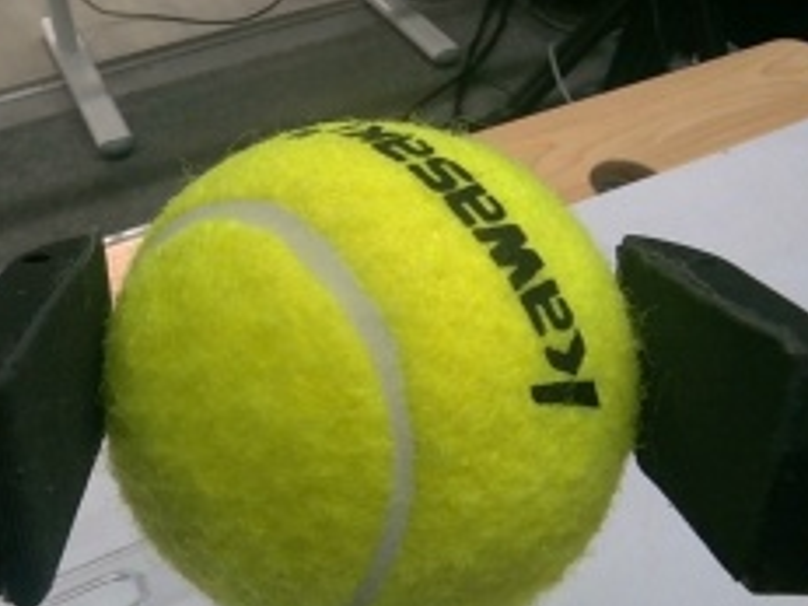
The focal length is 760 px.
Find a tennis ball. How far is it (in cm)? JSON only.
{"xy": [369, 348], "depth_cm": 6.3}
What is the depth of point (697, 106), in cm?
53.9
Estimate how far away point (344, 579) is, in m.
0.071
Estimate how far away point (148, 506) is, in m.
0.083
